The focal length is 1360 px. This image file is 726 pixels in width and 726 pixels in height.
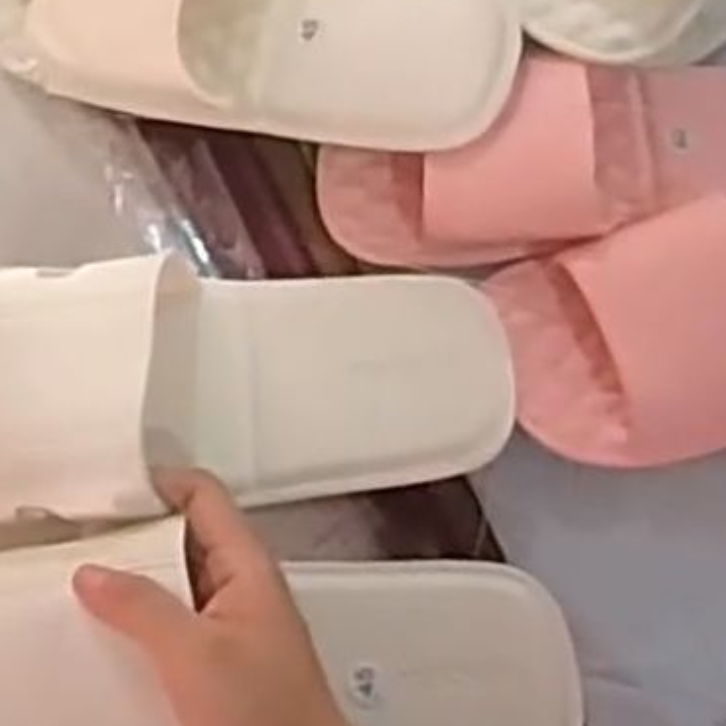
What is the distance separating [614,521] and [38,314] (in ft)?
0.792

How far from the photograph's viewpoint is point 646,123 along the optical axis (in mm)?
598

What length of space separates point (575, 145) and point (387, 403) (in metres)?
0.130

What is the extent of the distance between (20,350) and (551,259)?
22.1 centimetres

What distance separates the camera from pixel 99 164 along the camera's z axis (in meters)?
0.580

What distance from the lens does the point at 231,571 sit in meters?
0.463

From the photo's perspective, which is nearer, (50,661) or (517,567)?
(50,661)

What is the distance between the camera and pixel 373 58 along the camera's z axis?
0.566 meters

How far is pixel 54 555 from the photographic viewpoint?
0.475m

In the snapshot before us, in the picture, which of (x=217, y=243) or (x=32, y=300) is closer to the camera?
(x=32, y=300)

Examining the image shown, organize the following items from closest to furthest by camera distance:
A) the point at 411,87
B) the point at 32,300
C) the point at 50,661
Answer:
the point at 50,661, the point at 32,300, the point at 411,87

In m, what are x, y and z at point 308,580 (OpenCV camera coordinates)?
(-0.021, 0.083, 0.527)

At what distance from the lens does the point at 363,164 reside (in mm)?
594

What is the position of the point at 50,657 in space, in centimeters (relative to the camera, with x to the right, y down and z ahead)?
(-10.3, 9.6, 45.3)

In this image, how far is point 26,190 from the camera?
0.566 m

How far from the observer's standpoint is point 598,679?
0.535 metres

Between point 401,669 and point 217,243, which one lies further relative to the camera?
point 217,243

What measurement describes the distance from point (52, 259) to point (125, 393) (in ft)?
0.338

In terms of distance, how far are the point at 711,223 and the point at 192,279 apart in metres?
0.210

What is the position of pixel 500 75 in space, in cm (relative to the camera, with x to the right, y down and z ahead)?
(5.7, -11.9, 55.6)

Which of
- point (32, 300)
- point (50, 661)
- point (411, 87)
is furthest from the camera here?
point (411, 87)

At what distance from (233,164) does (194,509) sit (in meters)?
0.186

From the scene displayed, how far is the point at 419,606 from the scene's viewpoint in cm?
52.9
